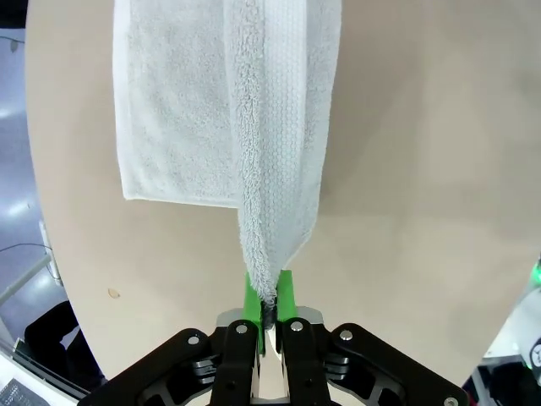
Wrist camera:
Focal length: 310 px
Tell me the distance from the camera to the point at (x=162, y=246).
That's 30.6 centimetres.

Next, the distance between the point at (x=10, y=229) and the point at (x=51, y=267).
Roughly 51.4 centimetres.

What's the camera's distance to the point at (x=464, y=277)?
26.4 centimetres or so.

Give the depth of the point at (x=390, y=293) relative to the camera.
Close to 28.4 centimetres.

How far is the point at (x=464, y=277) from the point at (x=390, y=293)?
That's roughly 8.1 centimetres.

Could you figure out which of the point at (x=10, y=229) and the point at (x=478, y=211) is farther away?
The point at (x=10, y=229), I'd say.

